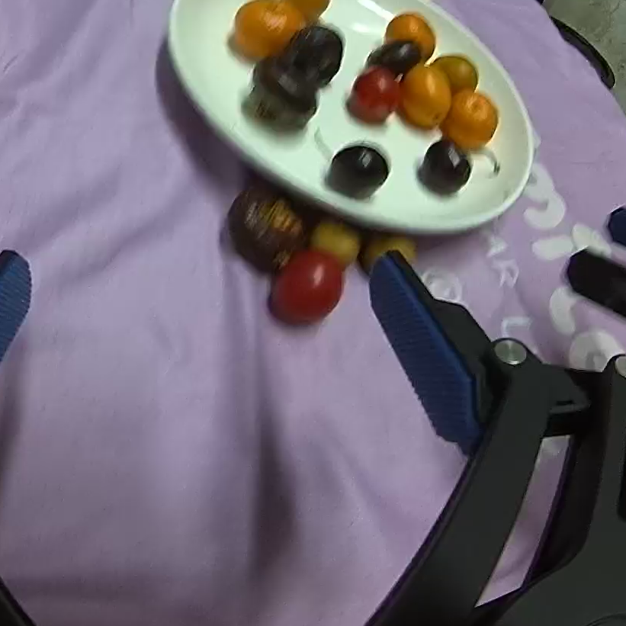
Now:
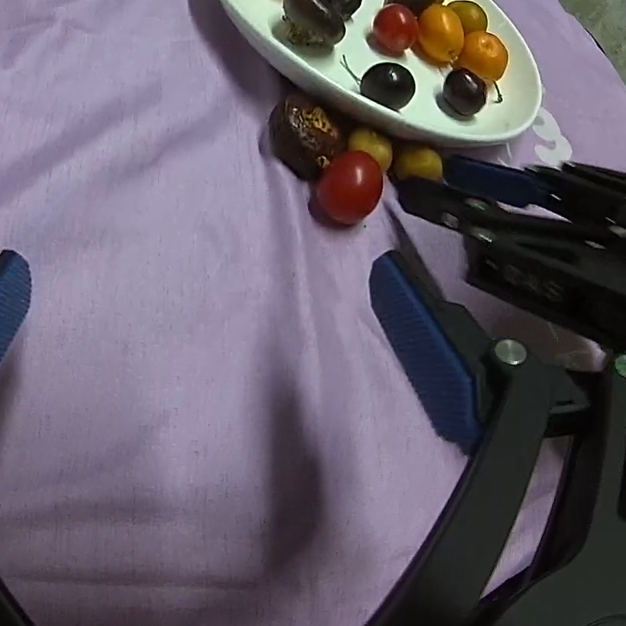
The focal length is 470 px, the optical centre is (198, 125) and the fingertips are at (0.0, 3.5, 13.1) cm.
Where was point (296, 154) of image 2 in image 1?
[254, 251]
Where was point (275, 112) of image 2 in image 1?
[236, 204]
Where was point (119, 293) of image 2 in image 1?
[69, 394]
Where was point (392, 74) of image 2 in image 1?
[363, 158]
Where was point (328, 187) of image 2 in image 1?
[285, 287]
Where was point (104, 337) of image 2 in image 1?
[55, 433]
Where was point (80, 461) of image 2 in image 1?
[40, 537]
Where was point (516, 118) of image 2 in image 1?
[502, 191]
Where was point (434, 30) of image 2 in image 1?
[418, 94]
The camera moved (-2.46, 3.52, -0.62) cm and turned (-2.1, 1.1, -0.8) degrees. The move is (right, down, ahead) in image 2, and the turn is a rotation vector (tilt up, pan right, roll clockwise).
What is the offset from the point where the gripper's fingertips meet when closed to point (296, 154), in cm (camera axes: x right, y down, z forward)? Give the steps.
In image 1: (254, 251)
Lens distortion: small
Without the rotation = (254, 251) rotated by (2.1, -1.1, 0.8) degrees = (243, 233)
Shift in y = 233 - 154 = 79 px
Pixels from centre = 233 - 125 = 108 px
Depth = (focal length * move down - pixels from centre * move ahead) / shift = (470 * 3.52 - 108 * (-0.62)) / 79 = (1654.4 - (-66.96)) / 79 = 1721.36 / 79 = 21.8 cm
Right of the camera = (x - centre x) * depth / focal length = (296 - 198) * 21.8 / 470 = 4.5 cm
Down from the camera = (y - centre y) * depth / focal length = (154 - 125) * 21.8 / 470 = 1.3 cm
From the fingertips = (right, down, depth) - fingertips = (4.5, 1.3, 21.8) - (0.0, 3.5, 13.1) = (4.5, -2.2, 8.7) cm
Is that point where the fingertips would close? no
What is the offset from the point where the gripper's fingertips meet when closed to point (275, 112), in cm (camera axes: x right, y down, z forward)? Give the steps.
In image 1: (236, 204)
Lens distortion: small
Without the rotation = (236, 204) rotated by (2.1, -1.1, 0.8) degrees = (226, 187)
Shift in y = 187 - 112 = 75 px
Pixels from centre = 187 - 125 = 62 px
Depth = (focal length * move down - pixels from centre * move ahead) / shift = (470 * 3.52 - 62 * (-0.62)) / 75 = (1654.4 - (-38.44)) / 75 = 1692.84 / 75 = 22.6 cm
Right of the camera = (x - centre x) * depth / focal length = (275 - 198) * 22.6 / 470 = 3.7 cm
Down from the camera = (y - centre y) * depth / focal length = (112 - 125) * 22.6 / 470 = -0.6 cm
From the fingertips = (right, down, depth) - fingertips = (3.7, -0.6, 22.6) - (0.0, 3.5, 13.1) = (3.7, -4.1, 9.5) cm
Is that point where the fingertips would close? no
